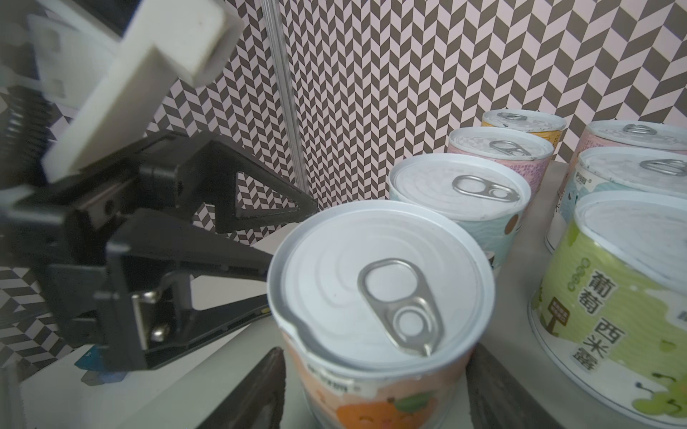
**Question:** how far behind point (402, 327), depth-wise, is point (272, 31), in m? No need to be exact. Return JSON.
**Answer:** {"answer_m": 0.55}

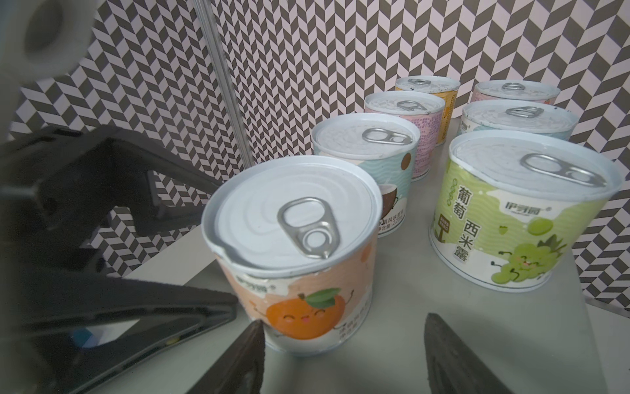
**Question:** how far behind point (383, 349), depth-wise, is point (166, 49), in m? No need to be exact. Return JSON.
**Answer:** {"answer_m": 0.44}

